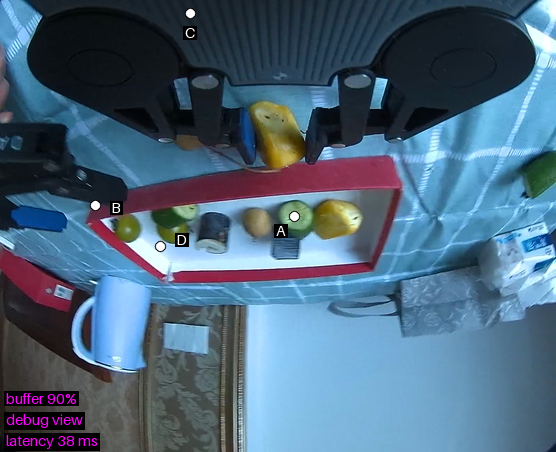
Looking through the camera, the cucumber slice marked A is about 23.8 centimeters away.
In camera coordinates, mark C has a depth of 3.7 centimeters.
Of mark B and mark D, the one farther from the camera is mark D.
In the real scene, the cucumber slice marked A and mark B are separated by 21.8 centimeters, point to point.
